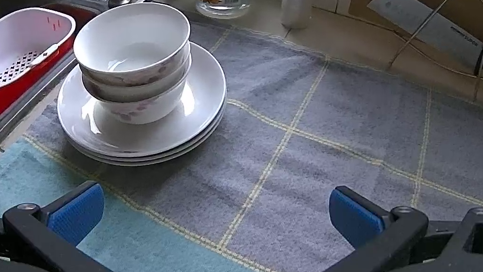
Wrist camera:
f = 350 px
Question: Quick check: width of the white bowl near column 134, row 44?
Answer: 110mm

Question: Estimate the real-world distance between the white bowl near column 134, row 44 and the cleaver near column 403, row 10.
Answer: 345mm

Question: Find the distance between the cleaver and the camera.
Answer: 407mm

